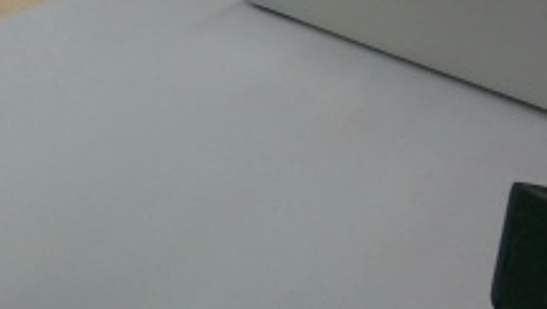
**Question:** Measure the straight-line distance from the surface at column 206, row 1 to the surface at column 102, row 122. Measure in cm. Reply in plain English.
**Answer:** The actual distance between the surface at column 206, row 1 and the surface at column 102, row 122 is close to 18.3 cm.

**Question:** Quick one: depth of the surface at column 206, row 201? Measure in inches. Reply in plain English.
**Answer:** The camera sees the surface at column 206, row 201 at a depth of 10.9 in.

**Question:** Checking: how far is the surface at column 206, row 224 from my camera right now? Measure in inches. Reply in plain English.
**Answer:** The z-distance from the camera to the surface at column 206, row 224 is 10.4 in.

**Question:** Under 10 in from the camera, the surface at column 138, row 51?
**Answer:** no

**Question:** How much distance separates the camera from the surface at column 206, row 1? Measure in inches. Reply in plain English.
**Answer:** Relative to the camera, the surface at column 206, row 1 sits at a depth of 18.0 in.

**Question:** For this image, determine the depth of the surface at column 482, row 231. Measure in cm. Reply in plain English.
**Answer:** The surface at column 482, row 231 sits 28.4 cm from the camera.

